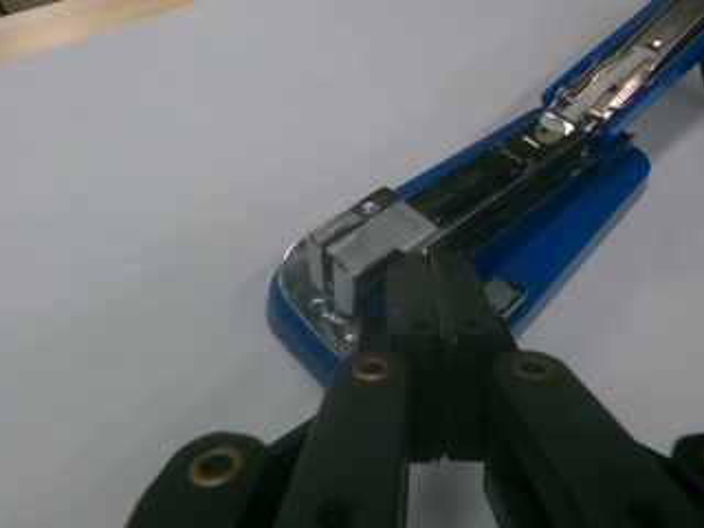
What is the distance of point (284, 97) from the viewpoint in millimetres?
198

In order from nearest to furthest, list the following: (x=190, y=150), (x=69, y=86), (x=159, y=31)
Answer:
1. (x=190, y=150)
2. (x=69, y=86)
3. (x=159, y=31)

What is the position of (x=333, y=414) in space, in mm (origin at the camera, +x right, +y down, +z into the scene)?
(-2, 19, 61)

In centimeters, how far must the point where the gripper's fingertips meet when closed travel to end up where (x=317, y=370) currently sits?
3.1

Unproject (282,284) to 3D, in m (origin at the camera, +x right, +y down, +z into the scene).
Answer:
(-0.017, 0.005, 0.120)

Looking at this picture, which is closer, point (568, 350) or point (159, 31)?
point (568, 350)

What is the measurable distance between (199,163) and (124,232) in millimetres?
37

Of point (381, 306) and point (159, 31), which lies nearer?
point (381, 306)

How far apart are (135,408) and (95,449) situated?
0.038 ft

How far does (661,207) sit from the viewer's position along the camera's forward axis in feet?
0.515

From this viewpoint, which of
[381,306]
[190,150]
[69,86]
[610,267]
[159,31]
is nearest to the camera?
[381,306]

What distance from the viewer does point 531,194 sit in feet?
0.421

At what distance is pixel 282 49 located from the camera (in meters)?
0.221

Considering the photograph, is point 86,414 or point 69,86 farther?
point 69,86

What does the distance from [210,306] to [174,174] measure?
5.9cm

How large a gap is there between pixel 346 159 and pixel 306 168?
1.5 cm

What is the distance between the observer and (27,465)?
11.0cm

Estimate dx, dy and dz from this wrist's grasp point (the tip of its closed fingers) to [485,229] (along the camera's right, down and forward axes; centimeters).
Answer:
(1.8, -1.6, 0.7)

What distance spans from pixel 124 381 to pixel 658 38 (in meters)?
0.200

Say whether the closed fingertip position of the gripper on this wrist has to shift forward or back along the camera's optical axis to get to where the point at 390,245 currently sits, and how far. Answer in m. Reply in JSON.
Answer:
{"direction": "back", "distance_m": 0.023}

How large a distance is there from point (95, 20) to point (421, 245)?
284 mm

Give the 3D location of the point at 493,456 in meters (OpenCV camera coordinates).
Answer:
(0.021, 0.029, 0.071)

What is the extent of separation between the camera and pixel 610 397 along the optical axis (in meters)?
0.117

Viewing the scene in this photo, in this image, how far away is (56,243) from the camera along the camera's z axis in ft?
0.495

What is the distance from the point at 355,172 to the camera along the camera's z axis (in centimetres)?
17.0

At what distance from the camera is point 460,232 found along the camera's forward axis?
4.49 inches

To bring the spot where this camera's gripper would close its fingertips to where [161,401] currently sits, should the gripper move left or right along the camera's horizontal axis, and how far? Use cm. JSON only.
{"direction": "left", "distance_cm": 6.2}
